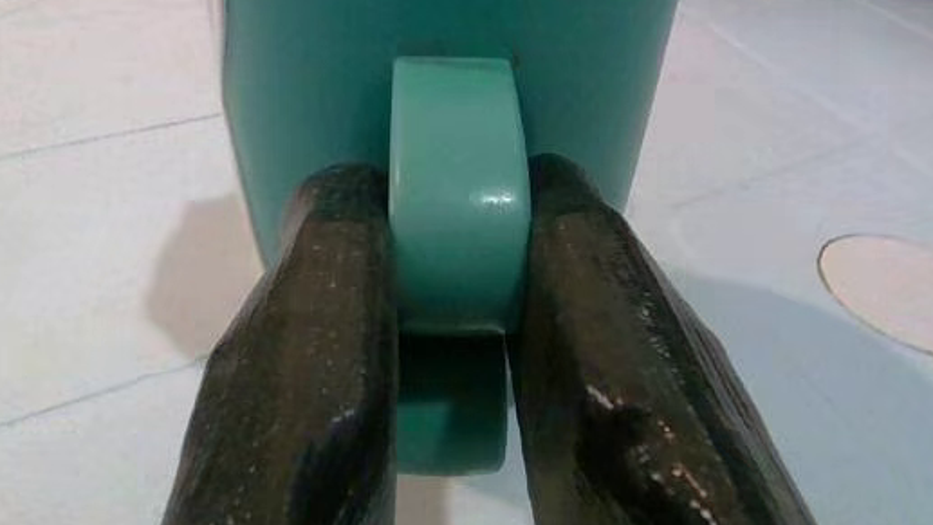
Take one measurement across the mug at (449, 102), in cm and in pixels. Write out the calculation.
Actual span ~ 7.6 cm
Edges: (220, 44), (638, 150)
Apparent span = sqrt((638 - 220)**2 + (150 - 44)**2) = 431 px
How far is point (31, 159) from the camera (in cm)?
22.9
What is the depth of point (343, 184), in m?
0.084
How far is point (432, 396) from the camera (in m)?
0.085
